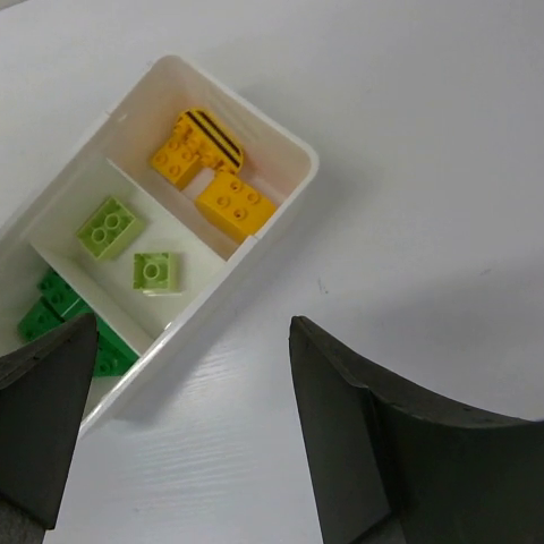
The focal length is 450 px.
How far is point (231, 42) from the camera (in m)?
0.400
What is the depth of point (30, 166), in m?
0.424
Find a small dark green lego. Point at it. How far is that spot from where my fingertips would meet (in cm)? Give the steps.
Where the fingertips would meet: pixel (190, 326), depth ≈ 14.9 cm
Small dark green lego: pixel (41, 320), depth ≈ 36.7 cm
Forward = object depth - fingertip depth = 36.7 - 14.9 = 21.8 cm
Right of the fingertips ≈ -13.2 cm
Down from the fingertips ≈ 2.3 cm
Total distance = √(forward² + right² + down²) = √(21.8² + (-13.2)² + 2.3²) = 25.6 cm
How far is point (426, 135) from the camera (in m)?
0.353
